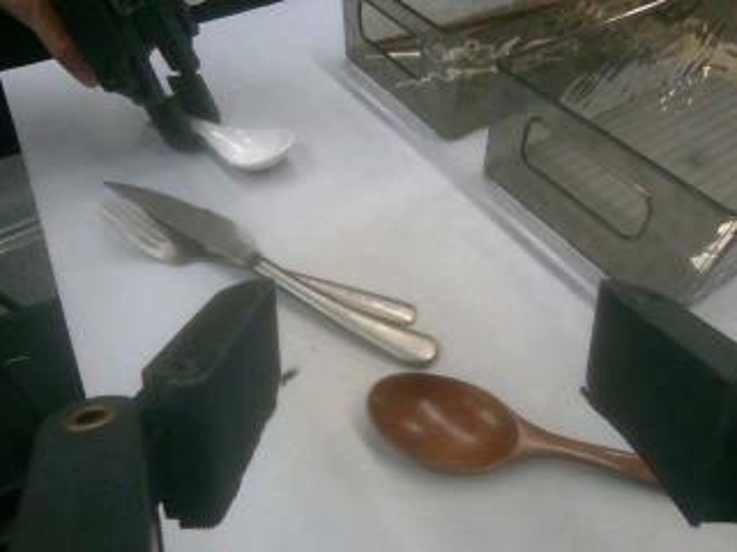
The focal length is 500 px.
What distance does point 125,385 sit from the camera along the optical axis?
0.25 m

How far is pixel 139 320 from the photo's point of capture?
27.0 cm

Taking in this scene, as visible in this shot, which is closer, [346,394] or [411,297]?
[346,394]

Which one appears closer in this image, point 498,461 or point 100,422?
point 100,422

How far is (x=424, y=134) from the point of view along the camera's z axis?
1.191ft

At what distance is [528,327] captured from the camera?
0.835 ft

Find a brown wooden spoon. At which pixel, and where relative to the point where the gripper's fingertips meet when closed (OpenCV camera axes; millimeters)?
[454, 422], offset (22, 53, 93)

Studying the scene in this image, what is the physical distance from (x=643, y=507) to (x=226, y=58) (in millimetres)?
443

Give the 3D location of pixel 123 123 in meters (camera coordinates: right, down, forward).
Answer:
(-0.186, -0.117, 0.387)

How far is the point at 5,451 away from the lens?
0.26 m

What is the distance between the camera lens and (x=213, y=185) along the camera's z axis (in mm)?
338

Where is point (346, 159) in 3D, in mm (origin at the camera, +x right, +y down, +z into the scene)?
(-15, -81, 348)

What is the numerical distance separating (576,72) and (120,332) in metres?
0.32

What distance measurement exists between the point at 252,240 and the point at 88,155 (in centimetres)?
15.6

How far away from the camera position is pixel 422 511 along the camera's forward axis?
202 mm

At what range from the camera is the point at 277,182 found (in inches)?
13.24

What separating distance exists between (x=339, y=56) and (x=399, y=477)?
1.181 feet

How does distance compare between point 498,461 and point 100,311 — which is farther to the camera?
point 100,311
